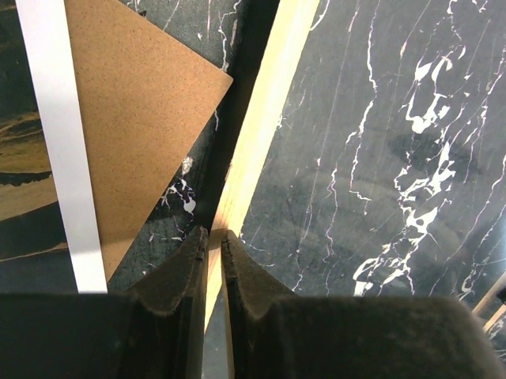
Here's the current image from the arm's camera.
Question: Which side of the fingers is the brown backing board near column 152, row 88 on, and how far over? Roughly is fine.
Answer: left: 0.02 meters

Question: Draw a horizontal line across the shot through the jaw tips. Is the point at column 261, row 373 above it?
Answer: no

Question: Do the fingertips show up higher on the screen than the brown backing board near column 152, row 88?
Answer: no

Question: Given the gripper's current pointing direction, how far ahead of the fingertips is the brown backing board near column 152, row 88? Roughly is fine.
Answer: about 0.02 meters

